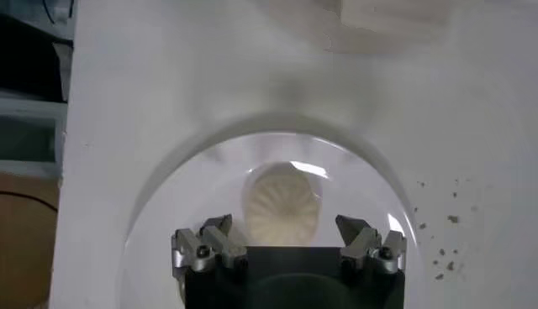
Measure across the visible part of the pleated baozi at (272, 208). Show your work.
Actual size ≈ 8.1 cm
Endpoints: (245, 208), (319, 208)
Size in pixels = 319 − 245 = 74 px
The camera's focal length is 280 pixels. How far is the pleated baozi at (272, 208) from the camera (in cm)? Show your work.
Depth = focal length × actual size / size in pixels = 280 × 8.1 / 74 = 30.6 cm
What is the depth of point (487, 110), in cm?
33.9
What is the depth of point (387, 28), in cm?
32.7
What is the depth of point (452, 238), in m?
0.33
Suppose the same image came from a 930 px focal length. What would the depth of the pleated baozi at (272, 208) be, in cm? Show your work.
Depth = focal length × actual size / size in pixels = 930 × 8.1 / 74 = 101.8 cm
